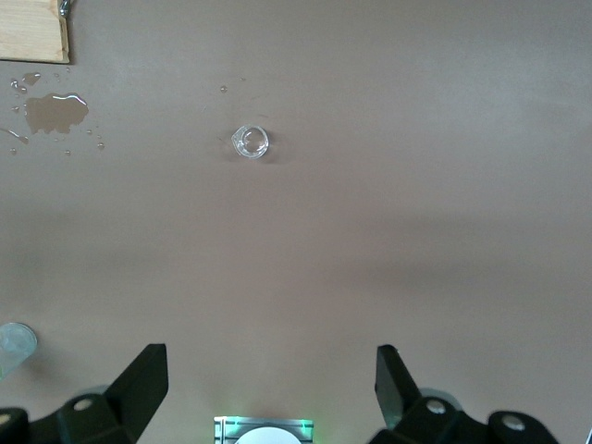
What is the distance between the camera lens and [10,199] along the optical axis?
0.583 m

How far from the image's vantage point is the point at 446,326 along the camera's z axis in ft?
2.165

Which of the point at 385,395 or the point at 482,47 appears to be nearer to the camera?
the point at 385,395

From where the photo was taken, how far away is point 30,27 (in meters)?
0.502

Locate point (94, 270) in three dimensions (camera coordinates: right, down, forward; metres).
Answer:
(-0.354, 0.082, 0.618)

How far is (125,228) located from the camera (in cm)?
59.9

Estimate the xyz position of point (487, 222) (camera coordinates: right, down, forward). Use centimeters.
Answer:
(32.5, -0.2, 61.0)

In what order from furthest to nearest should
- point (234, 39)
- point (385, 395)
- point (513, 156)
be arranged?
1. point (513, 156)
2. point (234, 39)
3. point (385, 395)

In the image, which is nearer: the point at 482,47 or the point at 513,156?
the point at 482,47

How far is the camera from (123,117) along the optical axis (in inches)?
21.78

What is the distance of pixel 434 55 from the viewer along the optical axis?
0.540 metres

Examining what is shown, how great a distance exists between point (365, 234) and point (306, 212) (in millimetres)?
108

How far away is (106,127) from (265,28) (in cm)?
28.8

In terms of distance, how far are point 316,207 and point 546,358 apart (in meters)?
0.538

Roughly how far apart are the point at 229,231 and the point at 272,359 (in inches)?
10.20

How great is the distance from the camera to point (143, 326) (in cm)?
64.8

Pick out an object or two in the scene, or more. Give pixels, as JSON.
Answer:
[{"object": "clear ring", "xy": [251, 141]}]

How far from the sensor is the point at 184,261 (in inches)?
24.27
